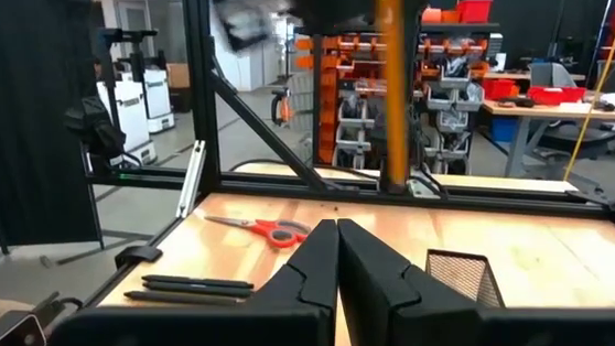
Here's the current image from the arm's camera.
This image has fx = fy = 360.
From the viewpoint of this photo, the surface at (505,126) is 10.8ft away.
The camera sees the surface at (272,204) at a depth of 2.2ft.
The surface at (244,33) lies at roughly 0.8ft from the camera.
By my estimate, the surface at (506,274) is 1.5ft from the camera.
Of the surface at (19,40) and the surface at (158,22), nearest the camera position is the surface at (19,40).
Along the camera's viewing axis, the surface at (17,266) is 5.8ft out.
